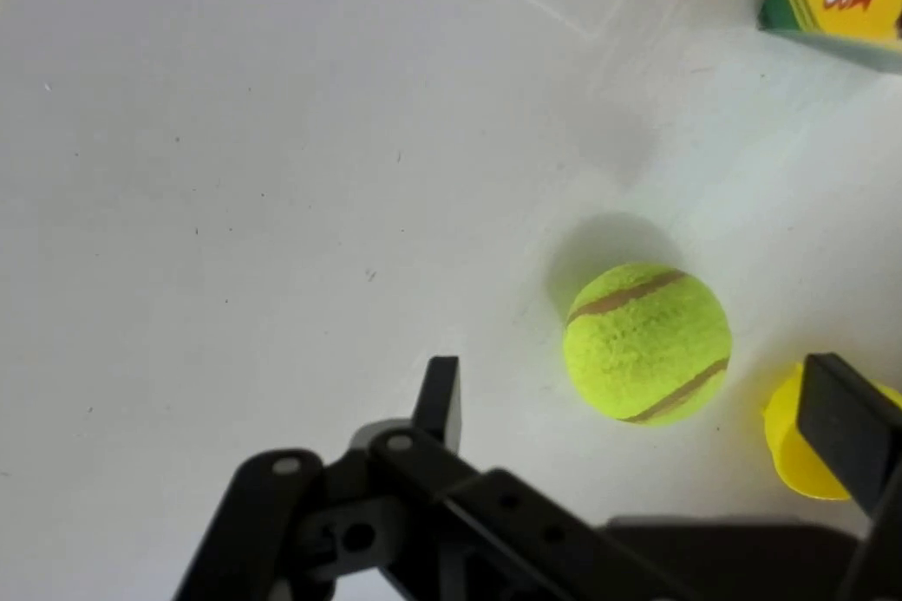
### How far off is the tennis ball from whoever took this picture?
Approx. 22.8 cm.

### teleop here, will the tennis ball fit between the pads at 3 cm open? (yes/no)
No.

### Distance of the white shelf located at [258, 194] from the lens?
Approx. 25.0 cm.

